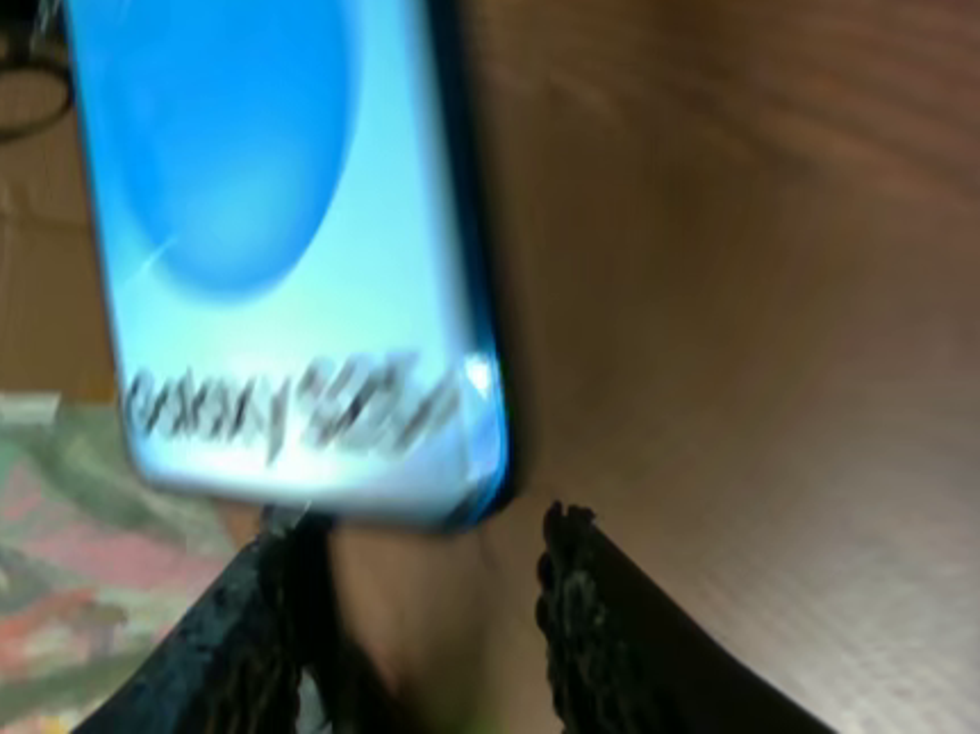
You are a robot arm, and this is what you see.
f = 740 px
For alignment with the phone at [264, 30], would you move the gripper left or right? Left.
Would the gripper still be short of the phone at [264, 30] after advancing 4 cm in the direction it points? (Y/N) N.
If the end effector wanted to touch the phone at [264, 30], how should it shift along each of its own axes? Left 1.5 cm; up 6.6 cm; forward 1.8 cm.
